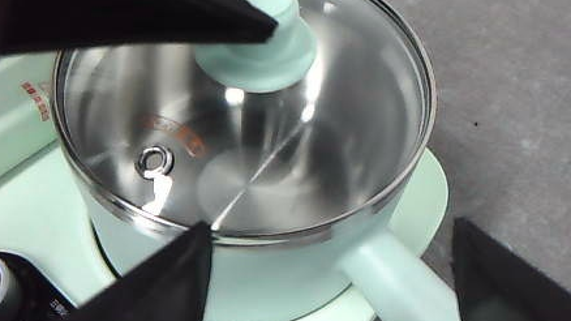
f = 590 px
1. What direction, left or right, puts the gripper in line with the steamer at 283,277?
Looks like left.
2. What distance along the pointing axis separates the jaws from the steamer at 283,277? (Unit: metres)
The steamer at 283,277: 0.082 m.
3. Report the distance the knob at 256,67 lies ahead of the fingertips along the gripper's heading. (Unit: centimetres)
Still 10.9 cm.
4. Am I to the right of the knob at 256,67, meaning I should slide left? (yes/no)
yes
